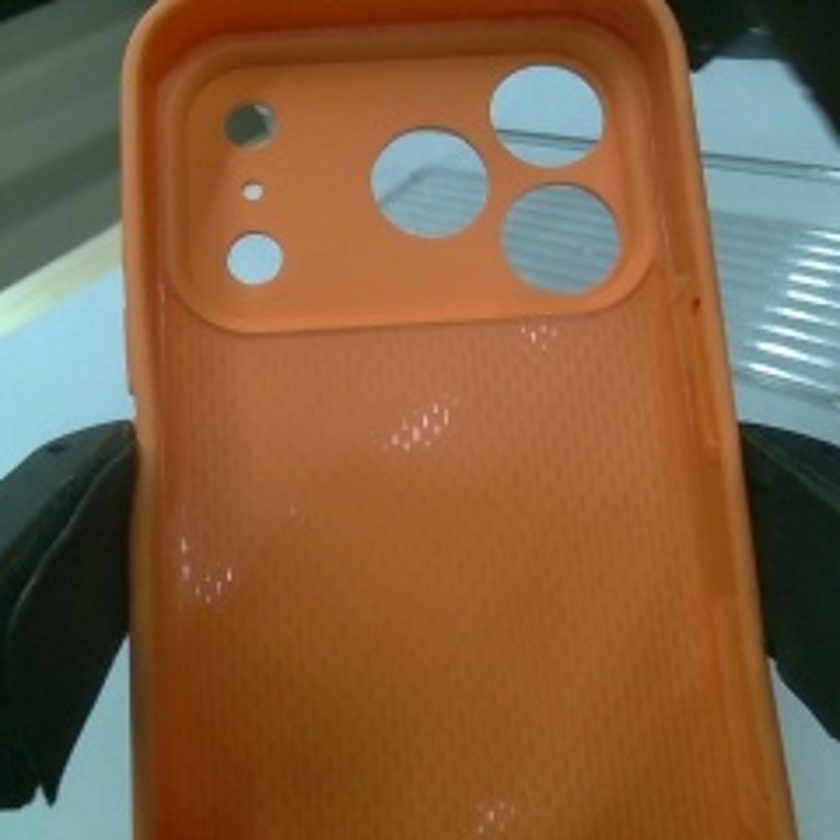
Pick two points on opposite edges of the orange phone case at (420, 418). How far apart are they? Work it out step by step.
True size ≈ 6.6 cm
Opposite edges: (139, 423), (730, 414)
Size in pixels = √((730 - 139)² + (423 - 414)²) = 591 px
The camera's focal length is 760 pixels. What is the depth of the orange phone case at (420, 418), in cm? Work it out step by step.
Depth = focal length · true size / size in pixels = 760 · 6.6 / 591 = 8.5 cm
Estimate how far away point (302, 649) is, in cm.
8.5
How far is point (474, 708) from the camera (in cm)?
8.5
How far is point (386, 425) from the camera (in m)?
0.09
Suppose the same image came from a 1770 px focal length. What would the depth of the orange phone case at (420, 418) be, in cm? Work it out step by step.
Depth = focal length · true size / size in pixels = 1770 · 6.6 / 591 = 19.8 cm
